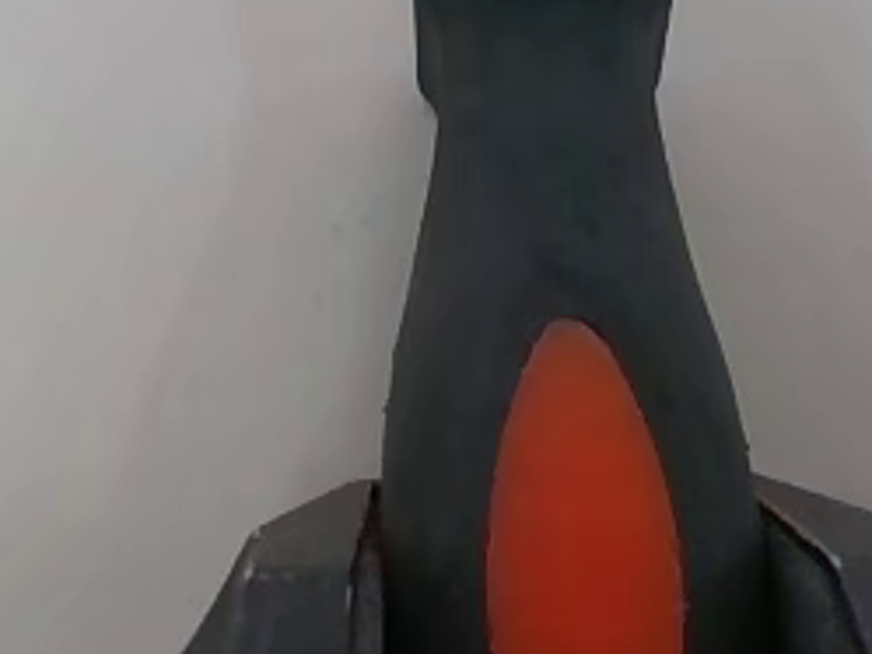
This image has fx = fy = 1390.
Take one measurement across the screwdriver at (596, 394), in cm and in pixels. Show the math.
Real size ≈ 2.1 cm
Edge pixels: (391, 398), (734, 392)
Size in pixels = √((734 − 391)² + (398 − 392)²) = 343 px
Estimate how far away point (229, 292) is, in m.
0.112
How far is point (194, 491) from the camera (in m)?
0.106
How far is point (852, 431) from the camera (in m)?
0.106
